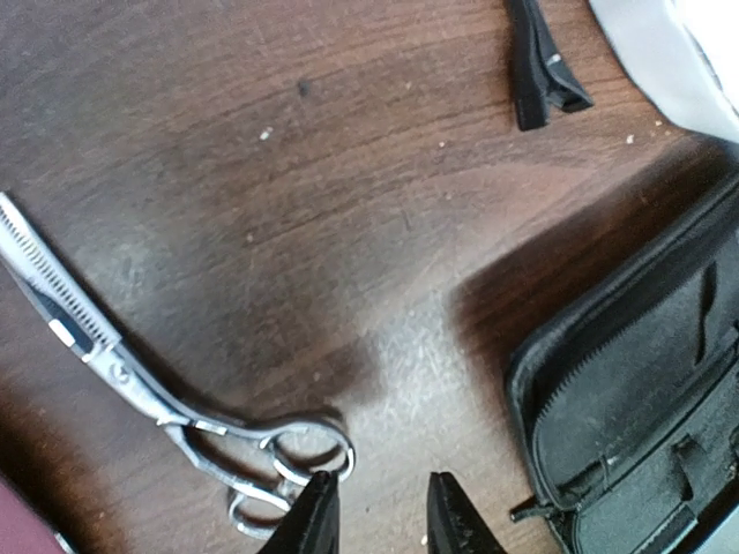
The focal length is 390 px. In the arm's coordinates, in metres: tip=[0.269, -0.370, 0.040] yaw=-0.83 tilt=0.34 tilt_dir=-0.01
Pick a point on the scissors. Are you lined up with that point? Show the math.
Scissors: pixel (75, 320)
Where the gripper would land: (362, 433)
Error right in the picture ≈ -0.090 m
Error up in the picture ≈ 0.043 m
Picture right, in the arm's axes = (cos(yaw), sin(yaw)) = (cos(-0.83), sin(-0.83)) = (0.675, -0.738)
Picture up, in the arm's axes = (-sin(yaw), cos(yaw)) = (0.738, 0.675)
Move = error right · picture right + error up · picture up = -0.090 · (0.675, -0.738) + 0.043 · (0.738, 0.675) = (-0.029, 0.095) m
Target = tip + move = (0.269, -0.370) + (-0.029, 0.095) = (0.240, -0.275) m
Length of the move = √((-0.029)² + 0.095²) = 0.099 m
Lined up (within 0.02 m)? 0.099 ≥ 0.02, so no
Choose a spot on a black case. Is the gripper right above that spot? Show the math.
Black case: pixel (625, 398)
Where the gripper would land: (362, 433)
Error right in the picture ≈ 0.109 m
Error up in the picture ≈ -0.002 m
Picture right, in the arm's axes = (cos(yaw), sin(yaw)) = (cos(-0.83), sin(-0.83)) = (0.675, -0.738)
Picture up, in the arm's axes = (-sin(yaw), cos(yaw)) = (0.738, 0.675)
Move = error right · picture right + error up · picture up = 0.109 · (0.675, -0.738) + (-0.002) · (0.738, 0.675) = (0.072, -0.082) m
Target = tip + move = (0.269, -0.370) + (0.072, -0.082) = (0.341, -0.452) m
Length of the move = √(0.072² + (-0.082)²) = 0.109 m
Lined up (within 0.02 m)? 0.109 ≥ 0.02, so no
